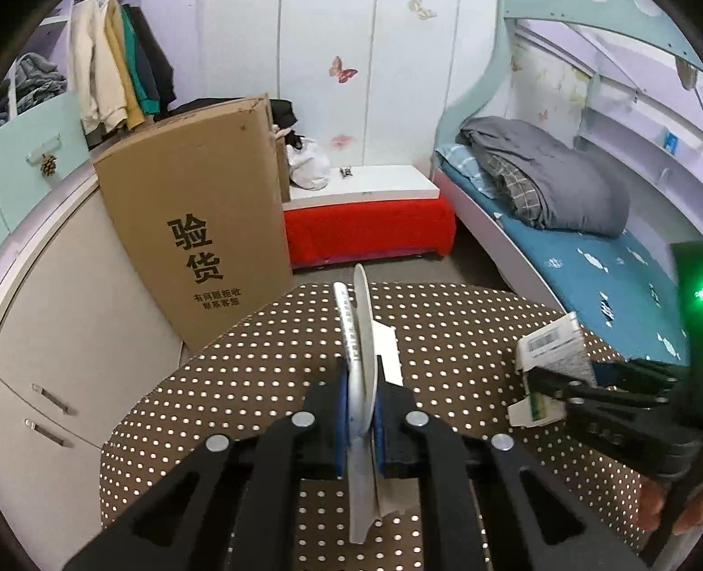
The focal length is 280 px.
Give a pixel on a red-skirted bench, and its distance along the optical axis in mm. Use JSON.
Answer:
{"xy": [368, 220], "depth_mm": 1129}

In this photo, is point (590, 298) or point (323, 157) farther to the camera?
point (323, 157)

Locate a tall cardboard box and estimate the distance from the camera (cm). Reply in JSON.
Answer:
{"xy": [197, 229], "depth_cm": 60.6}

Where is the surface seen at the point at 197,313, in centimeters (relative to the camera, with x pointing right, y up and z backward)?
(-50.4, -8.7, -80.2)

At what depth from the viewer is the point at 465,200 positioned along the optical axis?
1.131 meters

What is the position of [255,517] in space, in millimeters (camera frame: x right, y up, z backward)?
(-20, -47, -39)

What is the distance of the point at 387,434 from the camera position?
0.235 feet

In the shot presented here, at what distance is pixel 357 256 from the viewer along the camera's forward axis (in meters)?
1.265

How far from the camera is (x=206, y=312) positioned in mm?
810

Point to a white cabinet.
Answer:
[61,319]

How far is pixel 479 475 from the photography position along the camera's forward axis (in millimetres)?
58

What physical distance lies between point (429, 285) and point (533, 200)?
2.829ft

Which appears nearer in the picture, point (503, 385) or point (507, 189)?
point (503, 385)

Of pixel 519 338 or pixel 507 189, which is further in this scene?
pixel 507 189

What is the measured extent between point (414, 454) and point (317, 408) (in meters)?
0.034

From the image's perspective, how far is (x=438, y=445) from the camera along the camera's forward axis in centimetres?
6.2

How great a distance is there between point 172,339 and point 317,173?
0.853 metres

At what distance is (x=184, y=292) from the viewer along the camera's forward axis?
2.400 ft

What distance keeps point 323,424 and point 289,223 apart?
104.3 centimetres

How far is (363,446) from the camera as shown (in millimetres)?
89
